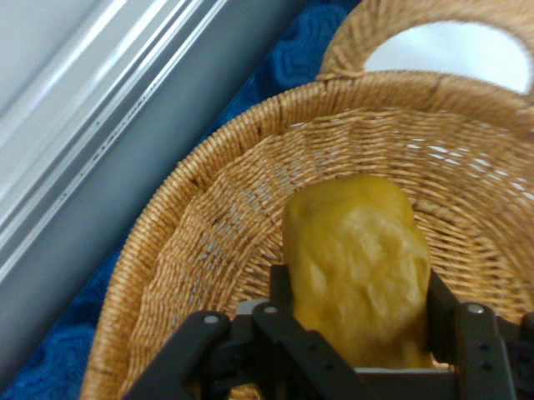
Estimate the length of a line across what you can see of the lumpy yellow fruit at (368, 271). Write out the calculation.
True span ≈ 4.3 cm
Endpoints: (290, 273), (430, 271)
Span in the image = √((430 - 290)² + (273 - 271)²) = 140 px
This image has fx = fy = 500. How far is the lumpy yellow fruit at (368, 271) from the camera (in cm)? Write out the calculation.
Distance from the camera = focal length × true span / span in the image = 500 × 4.3 / 140 = 15.4 cm
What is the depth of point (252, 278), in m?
0.29
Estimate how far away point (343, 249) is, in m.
0.15
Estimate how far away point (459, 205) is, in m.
0.28
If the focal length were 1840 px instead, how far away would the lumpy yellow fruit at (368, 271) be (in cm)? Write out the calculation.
Distance from the camera = focal length × true span / span in the image = 1840 × 4.3 / 140 = 56.5 cm
